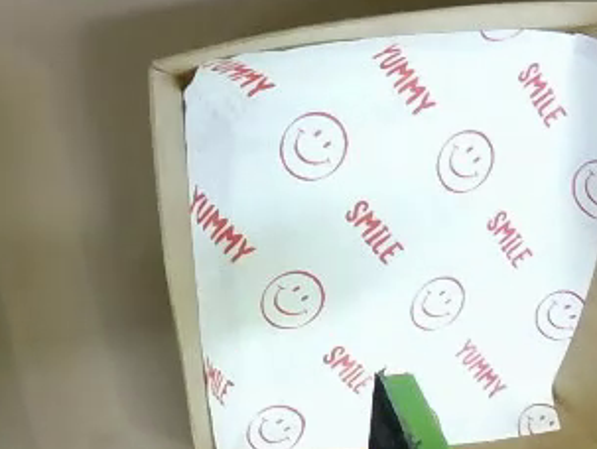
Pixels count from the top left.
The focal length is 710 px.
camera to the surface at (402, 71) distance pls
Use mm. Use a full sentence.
The distance between the lens and the surface at (402, 71) is 177mm.
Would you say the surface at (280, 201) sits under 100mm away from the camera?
No.
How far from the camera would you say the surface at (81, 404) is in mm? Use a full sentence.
The distance between the camera and the surface at (81, 404) comes out to 189mm.
